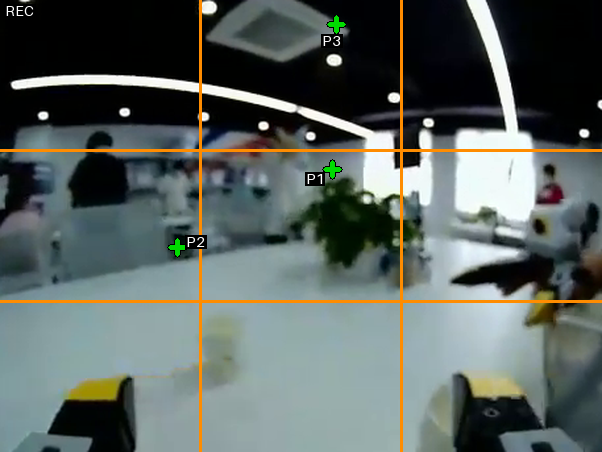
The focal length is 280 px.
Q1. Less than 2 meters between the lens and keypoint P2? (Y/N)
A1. N

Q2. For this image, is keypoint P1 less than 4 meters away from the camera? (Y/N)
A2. N

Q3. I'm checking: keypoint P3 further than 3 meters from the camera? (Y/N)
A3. N

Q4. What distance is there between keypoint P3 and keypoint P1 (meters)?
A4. 4.9 meters

